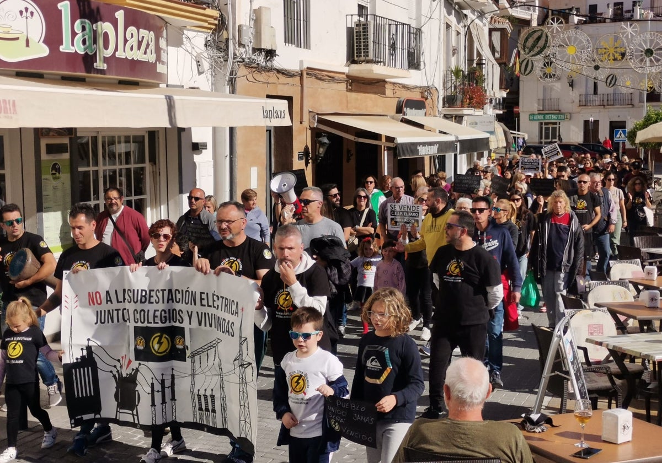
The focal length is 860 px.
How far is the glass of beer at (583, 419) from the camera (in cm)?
468.4
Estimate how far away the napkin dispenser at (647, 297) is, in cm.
818.0
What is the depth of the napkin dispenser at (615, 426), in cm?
471.9
